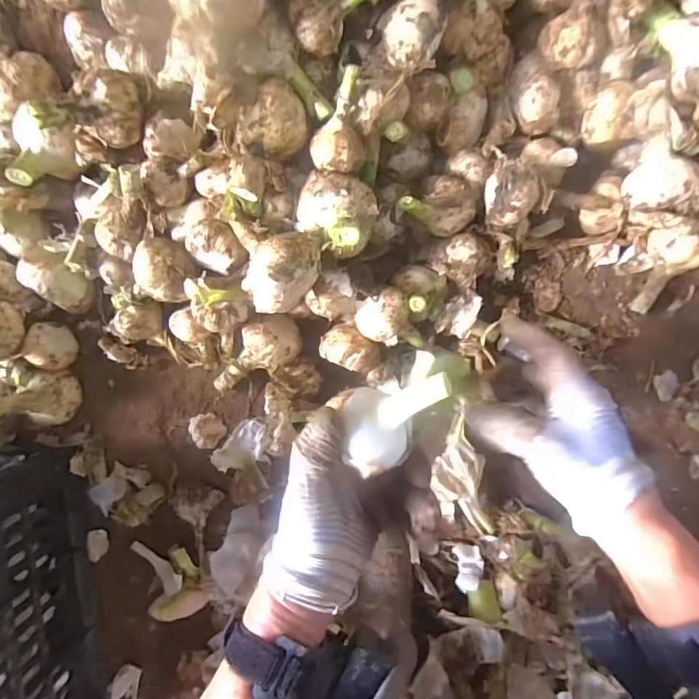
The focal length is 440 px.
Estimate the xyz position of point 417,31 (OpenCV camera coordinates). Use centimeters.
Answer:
(4.9, -22.9, 31.9)

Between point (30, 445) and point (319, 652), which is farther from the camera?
point (30, 445)

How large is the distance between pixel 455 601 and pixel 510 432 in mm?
246

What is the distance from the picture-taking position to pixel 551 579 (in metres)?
0.428

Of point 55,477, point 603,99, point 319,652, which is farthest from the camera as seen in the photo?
point 55,477

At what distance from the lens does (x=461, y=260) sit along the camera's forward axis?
39.1 cm

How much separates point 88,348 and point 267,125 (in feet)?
0.982

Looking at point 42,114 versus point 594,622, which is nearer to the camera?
point 594,622

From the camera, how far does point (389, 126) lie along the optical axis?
1.154 feet

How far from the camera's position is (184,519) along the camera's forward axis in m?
0.453

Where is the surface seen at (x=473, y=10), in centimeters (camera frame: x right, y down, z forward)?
(9.7, -26.5, 34.5)

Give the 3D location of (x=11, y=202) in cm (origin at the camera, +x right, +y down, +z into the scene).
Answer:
(-28.7, -12.5, 37.5)

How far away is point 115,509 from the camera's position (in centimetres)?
45.3

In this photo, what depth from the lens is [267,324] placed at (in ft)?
1.349

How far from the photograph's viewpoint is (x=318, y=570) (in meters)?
0.271

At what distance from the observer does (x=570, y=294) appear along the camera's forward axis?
43.6 cm

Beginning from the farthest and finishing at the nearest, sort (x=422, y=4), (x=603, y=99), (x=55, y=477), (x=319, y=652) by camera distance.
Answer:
(x=55, y=477)
(x=603, y=99)
(x=422, y=4)
(x=319, y=652)

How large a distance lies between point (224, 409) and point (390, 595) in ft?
0.800

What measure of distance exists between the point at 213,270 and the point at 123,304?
105 millimetres

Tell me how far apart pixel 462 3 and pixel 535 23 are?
0.093m

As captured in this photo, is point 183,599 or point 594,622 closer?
point 594,622

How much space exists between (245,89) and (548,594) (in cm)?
51.5

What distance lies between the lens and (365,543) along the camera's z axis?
311 mm
